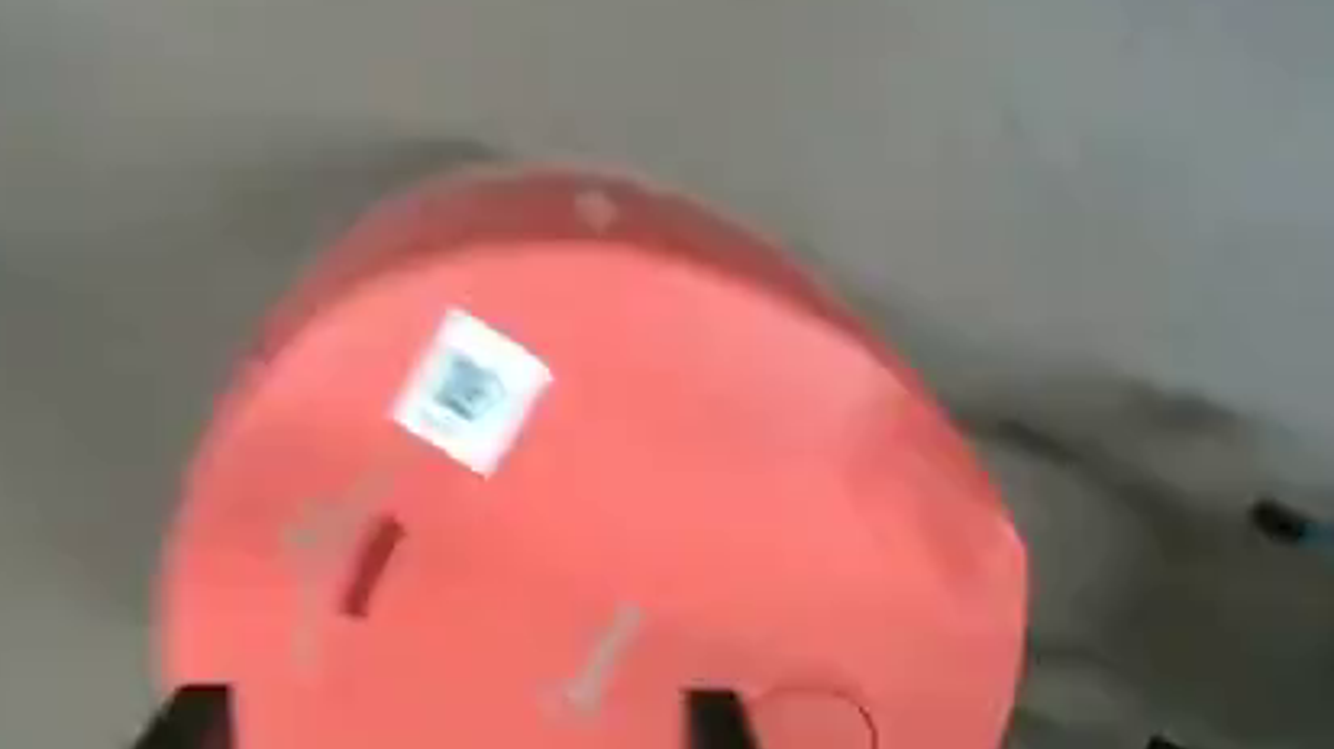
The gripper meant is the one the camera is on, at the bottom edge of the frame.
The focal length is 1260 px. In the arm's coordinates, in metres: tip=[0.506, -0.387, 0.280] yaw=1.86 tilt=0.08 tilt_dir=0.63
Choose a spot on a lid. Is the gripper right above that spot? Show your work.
Lid: pixel (557, 547)
Going straight down, the gripper lands at: (483, 486)
Error right in the picture ≈ 0.016 m
Error up in the picture ≈ -0.014 m
Picture right, in the arm's axes = (cos(yaw), sin(yaw)) = (cos(1.86), sin(1.86)) = (-0.285, 0.958)
Picture up, in the arm's axes = (-sin(yaw), cos(yaw)) = (-0.958, -0.285)
Move = error right × picture right + error up × picture up = 0.016 × (-0.285, 0.958) + (-0.014) × (-0.958, -0.285) = (0.009, 0.019) m
New position = tip + move = (0.506, -0.387) + (0.009, 0.019) = (0.515, -0.368) m
Distance to move = √(0.009² + 0.019²) = 0.021 m
Lined up (within 0.02 m)? 0.021 ≥ 0.02, so no
